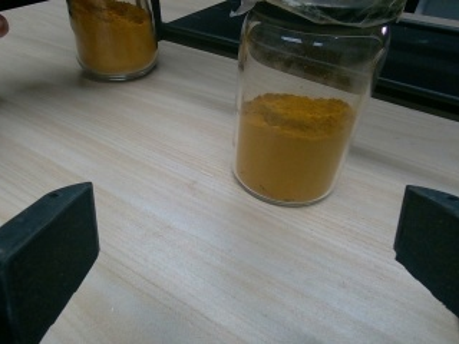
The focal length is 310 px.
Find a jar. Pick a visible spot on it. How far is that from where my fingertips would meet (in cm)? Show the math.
Where the fingertips would meet: at (242, 190), depth: about 11.2 cm
Jar: at (310, 62), depth: about 11.2 cm
Ahead = object depth - fingertip depth = 11.2 - 11.2 = 0.0 cm
Right of the fingertips: about 2.5 cm
Down from the fingertips: about -4.6 cm
Distance = sqrt(ahead^2 + right^2 + down^2) = sqrt(0.0^2 + 2.5^2 + (-4.6)^2) = 5.2 cm
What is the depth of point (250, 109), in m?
0.137
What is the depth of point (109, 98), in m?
0.233
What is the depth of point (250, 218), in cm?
15.1
